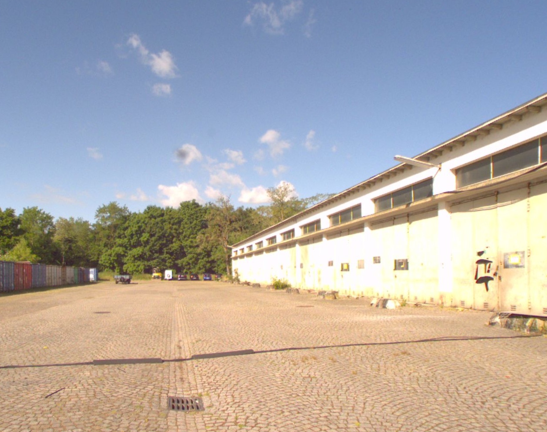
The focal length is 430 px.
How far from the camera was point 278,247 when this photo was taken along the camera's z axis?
40301 mm

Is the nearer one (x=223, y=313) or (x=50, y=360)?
(x=50, y=360)

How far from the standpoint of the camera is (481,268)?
1538 centimetres

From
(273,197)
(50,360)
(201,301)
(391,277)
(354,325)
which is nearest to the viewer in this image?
(50,360)

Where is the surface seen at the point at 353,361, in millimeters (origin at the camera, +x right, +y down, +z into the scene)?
(1218, 2330, 7108)

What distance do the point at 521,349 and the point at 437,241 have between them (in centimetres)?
970

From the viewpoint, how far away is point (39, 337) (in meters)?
8.77

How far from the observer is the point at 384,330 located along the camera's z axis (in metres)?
10.5

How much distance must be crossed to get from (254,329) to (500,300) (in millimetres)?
7963

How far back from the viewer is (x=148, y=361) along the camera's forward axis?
271 inches

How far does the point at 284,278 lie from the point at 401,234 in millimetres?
14573

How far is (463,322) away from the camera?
12.0m

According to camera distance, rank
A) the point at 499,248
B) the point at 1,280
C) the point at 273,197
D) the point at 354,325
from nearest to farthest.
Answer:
the point at 354,325 → the point at 499,248 → the point at 1,280 → the point at 273,197

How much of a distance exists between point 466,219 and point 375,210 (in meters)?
6.64

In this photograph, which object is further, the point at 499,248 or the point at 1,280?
the point at 1,280

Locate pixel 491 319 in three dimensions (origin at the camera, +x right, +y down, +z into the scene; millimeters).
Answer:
(4835, 2451, 11092)

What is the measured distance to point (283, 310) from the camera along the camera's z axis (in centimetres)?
1610

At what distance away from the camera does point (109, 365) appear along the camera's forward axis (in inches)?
252

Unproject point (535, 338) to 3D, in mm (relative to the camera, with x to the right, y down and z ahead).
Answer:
(4866, 2410, 9398)

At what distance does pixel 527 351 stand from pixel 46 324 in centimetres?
1135

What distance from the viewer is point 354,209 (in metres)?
25.1

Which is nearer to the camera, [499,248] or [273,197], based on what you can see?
[499,248]

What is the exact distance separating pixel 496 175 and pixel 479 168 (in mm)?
2545
